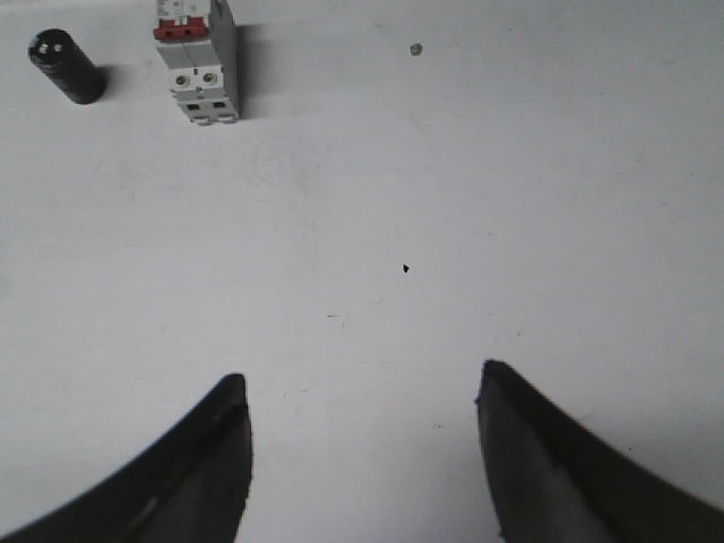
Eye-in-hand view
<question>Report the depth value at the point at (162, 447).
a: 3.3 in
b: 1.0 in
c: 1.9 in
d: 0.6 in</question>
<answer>a</answer>
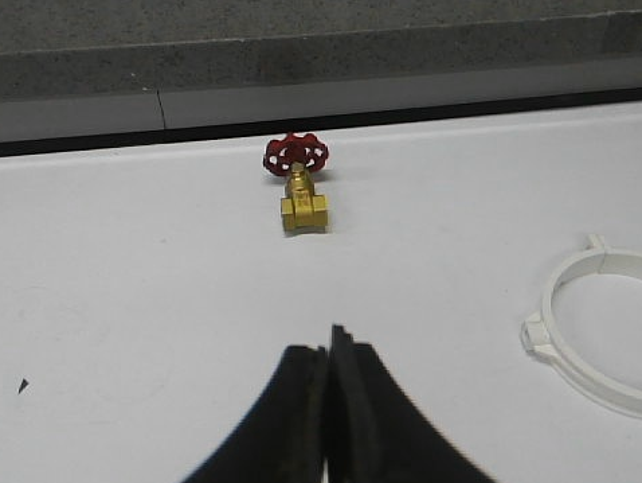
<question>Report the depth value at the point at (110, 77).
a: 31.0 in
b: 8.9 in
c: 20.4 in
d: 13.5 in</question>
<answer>c</answer>
